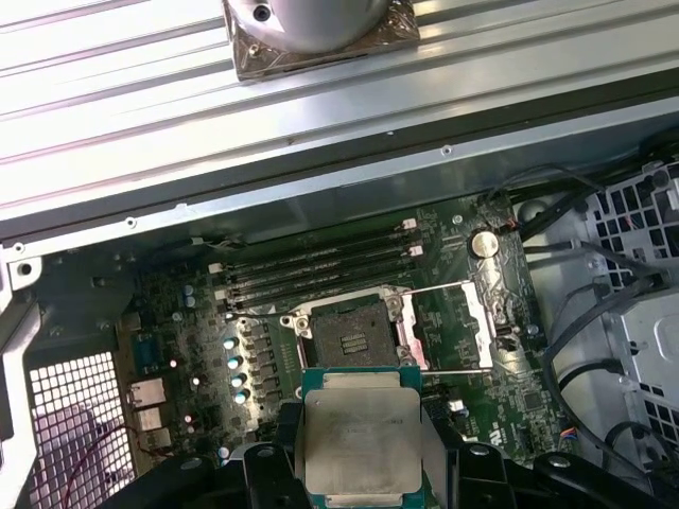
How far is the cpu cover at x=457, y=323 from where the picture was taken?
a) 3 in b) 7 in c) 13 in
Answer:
c
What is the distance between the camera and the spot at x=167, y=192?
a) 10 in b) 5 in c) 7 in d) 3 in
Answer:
c
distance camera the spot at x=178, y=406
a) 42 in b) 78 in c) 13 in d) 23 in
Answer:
c
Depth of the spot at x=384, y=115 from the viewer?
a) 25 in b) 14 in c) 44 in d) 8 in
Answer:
b
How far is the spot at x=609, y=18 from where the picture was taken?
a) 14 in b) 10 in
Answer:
a
